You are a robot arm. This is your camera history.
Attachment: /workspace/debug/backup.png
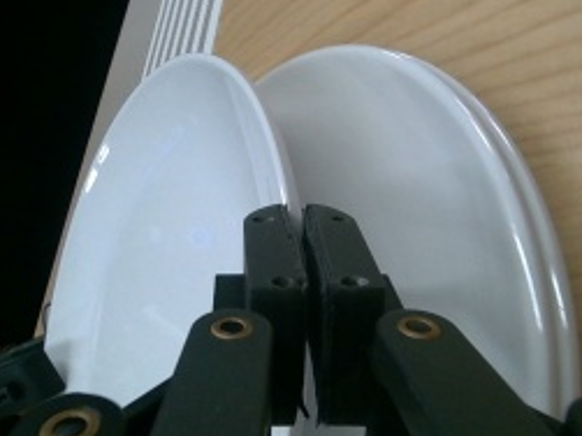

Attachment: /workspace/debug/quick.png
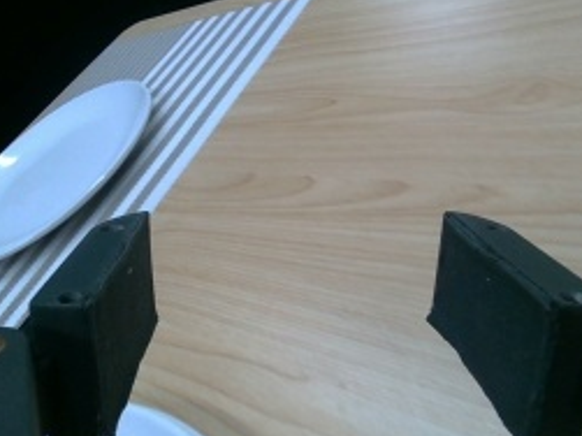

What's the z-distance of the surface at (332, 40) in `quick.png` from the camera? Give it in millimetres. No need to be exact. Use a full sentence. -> From where the picture was taken, the surface at (332, 40) in `quick.png` is about 342 millimetres away.
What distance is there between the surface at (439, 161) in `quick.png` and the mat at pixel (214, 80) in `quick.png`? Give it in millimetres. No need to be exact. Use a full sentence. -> Going straight from the surface at (439, 161) in `quick.png` to the mat at pixel (214, 80) in `quick.png` covers 224 millimetres.
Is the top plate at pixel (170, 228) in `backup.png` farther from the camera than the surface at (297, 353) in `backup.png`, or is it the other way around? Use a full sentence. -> Given the top plate at pixel (170, 228) in `backup.png` and the surface at (297, 353) in `backup.png`, the farther one from the lens is the top plate at pixel (170, 228) in `backup.png`.
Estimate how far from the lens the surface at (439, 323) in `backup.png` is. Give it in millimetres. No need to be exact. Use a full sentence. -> The surface at (439, 323) in `backup.png` lies at roughly 70 millimetres from the camera.
